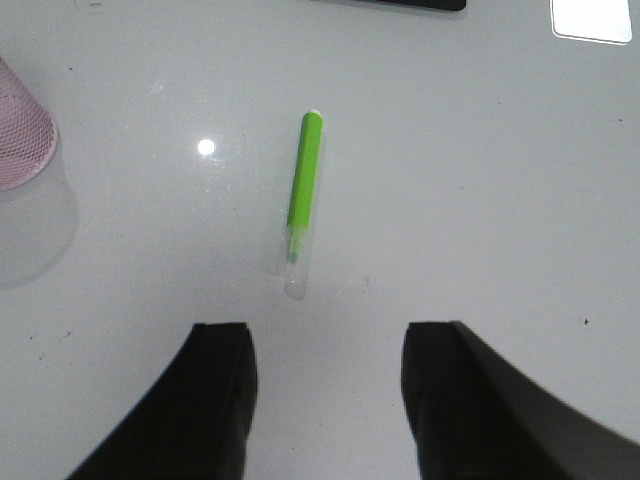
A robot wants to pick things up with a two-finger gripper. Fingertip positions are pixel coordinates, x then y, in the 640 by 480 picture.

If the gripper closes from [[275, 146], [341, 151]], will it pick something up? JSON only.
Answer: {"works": true}

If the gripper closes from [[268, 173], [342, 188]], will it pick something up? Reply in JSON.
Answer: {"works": true}

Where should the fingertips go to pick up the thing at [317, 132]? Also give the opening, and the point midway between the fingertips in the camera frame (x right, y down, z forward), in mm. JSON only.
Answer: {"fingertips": [[281, 170], [330, 176]], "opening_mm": 37, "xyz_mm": [-8, -41, 369]}

